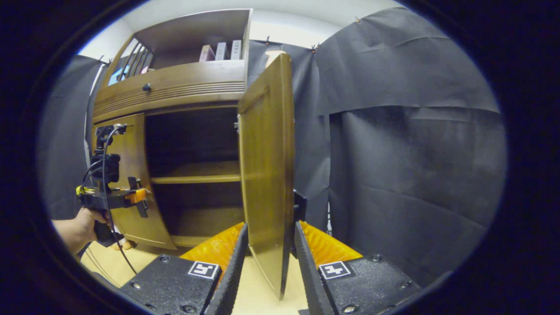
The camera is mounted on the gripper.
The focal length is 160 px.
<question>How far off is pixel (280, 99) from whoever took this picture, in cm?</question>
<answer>Roughly 13 centimetres from the viewpoint.</answer>
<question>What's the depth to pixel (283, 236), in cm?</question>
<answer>The depth is 15 centimetres.</answer>
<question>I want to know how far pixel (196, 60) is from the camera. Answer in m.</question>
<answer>Maybe 0.62 metres.</answer>
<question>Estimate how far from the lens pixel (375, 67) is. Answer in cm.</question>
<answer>51 centimetres, roughly.</answer>
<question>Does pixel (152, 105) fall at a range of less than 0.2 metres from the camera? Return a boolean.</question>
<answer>False</answer>
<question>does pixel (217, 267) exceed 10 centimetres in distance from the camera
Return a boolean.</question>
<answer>False</answer>
